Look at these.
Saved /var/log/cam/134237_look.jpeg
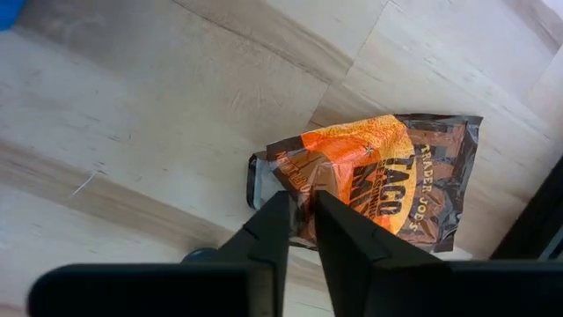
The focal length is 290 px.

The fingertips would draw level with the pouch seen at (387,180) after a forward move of 2.3 cm.
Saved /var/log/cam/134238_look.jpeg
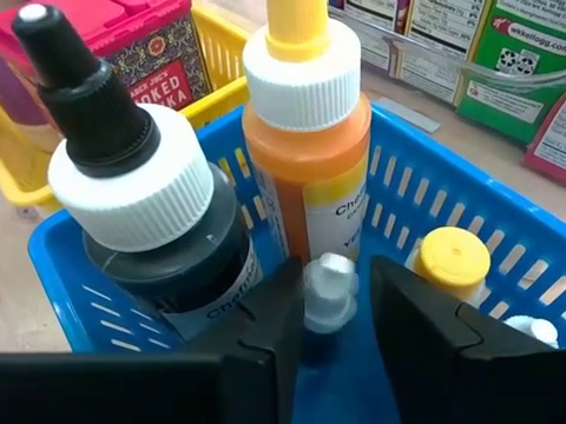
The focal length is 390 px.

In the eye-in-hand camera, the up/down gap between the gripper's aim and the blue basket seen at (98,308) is 0.7 cm down.
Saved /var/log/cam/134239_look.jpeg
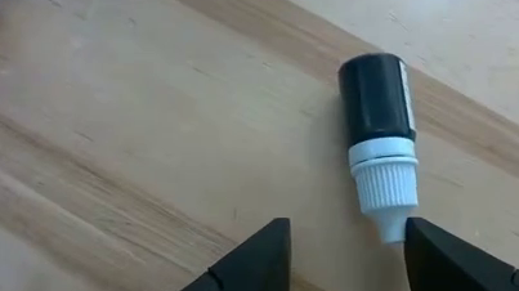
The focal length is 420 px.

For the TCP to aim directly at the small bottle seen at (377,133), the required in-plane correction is 0.5 cm to the right and 2.8 cm up.
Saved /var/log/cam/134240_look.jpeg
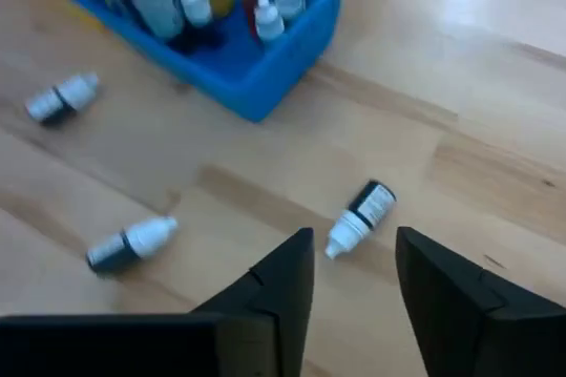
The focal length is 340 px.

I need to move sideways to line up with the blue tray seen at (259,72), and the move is 4.6 cm to the left.
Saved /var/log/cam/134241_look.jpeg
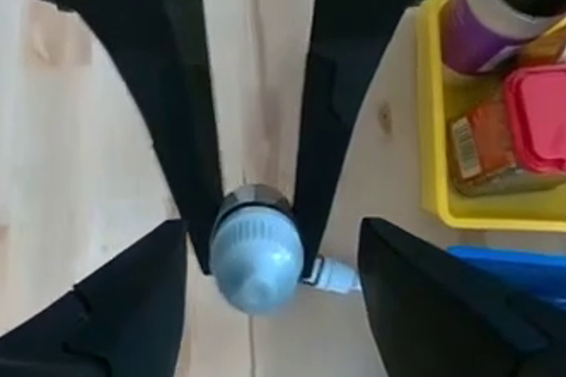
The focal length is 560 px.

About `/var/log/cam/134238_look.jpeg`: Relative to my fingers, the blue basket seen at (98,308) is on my left.
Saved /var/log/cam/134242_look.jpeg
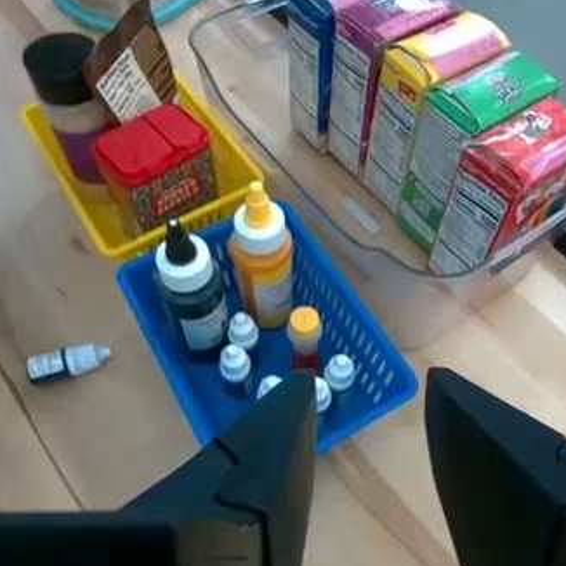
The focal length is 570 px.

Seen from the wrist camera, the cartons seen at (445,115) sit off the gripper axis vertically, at 4.4 cm up.
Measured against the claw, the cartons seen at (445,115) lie right.
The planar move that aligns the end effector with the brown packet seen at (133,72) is 13.6 cm to the left and 6.9 cm up.
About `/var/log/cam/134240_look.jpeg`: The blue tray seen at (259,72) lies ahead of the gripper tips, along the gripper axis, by 8.5 cm.
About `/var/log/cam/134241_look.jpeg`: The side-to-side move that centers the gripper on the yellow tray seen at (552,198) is 16.6 cm to the right.
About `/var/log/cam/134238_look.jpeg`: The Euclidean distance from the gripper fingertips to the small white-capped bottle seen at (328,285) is 1.0 cm.
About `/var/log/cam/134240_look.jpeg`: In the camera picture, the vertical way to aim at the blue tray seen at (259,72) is up.
